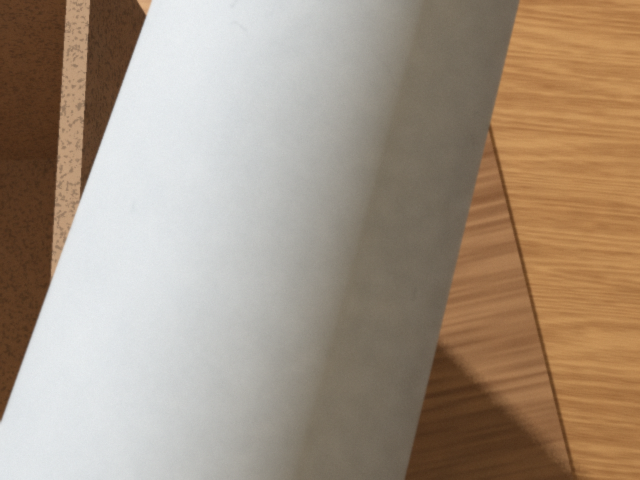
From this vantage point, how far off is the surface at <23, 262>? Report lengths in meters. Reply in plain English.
Measured from the camera, the surface at <23, 262> is 0.671 m away.
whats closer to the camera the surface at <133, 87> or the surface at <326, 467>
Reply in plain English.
Comparing the surface at <133, 87> with the surface at <326, 467>, the nearer to the camera is the surface at <326, 467>.
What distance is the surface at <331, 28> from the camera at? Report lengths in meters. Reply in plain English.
Relative to the camera, the surface at <331, 28> sits at a depth of 0.233 m.
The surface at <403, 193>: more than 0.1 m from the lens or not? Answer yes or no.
Yes.
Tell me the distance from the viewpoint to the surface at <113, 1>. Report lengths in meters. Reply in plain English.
The surface at <113, 1> lies at roughly 0.488 m from the camera.
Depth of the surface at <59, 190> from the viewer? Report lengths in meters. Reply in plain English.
The surface at <59, 190> is at a depth of 0.442 m.
